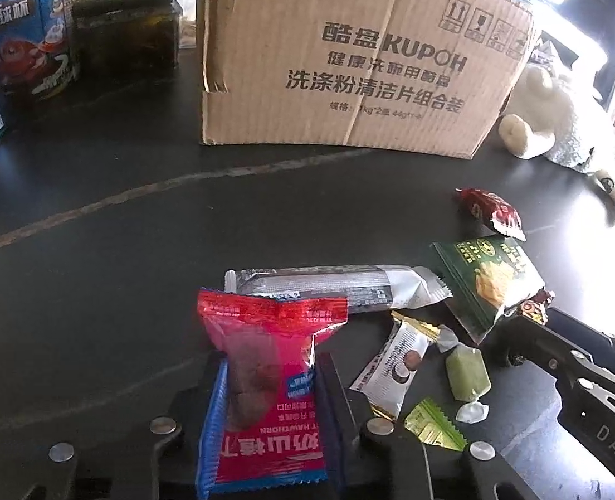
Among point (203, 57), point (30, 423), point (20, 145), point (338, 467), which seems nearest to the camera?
point (338, 467)

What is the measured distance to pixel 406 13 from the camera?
16.1cm

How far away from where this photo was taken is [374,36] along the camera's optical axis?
17.2 centimetres

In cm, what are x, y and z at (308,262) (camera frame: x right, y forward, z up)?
(0.1, 17.6, -0.7)

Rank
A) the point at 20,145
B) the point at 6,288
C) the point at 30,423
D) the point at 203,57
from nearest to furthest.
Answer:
the point at 30,423, the point at 6,288, the point at 203,57, the point at 20,145

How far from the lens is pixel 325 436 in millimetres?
89

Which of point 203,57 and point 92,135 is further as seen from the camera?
point 92,135

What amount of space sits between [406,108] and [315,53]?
0.081 metres

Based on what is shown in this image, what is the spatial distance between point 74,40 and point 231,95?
209mm

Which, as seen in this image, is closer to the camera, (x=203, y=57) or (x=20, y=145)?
(x=203, y=57)

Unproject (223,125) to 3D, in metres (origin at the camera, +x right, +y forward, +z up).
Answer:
(-0.052, 0.205, 0.081)

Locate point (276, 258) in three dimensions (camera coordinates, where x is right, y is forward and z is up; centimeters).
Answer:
(-1.6, 17.3, -0.5)

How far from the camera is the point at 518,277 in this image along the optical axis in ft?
0.587

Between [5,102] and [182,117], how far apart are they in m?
0.184

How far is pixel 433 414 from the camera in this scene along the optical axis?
0.426ft

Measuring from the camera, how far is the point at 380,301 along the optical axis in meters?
0.153

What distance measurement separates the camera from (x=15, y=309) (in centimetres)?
12.2

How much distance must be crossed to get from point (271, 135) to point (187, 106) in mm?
85

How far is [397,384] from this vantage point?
13.5cm

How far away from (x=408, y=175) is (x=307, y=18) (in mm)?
133

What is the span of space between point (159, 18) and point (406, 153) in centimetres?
25.6

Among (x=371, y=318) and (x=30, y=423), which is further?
(x=371, y=318)

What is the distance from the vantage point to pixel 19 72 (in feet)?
0.651
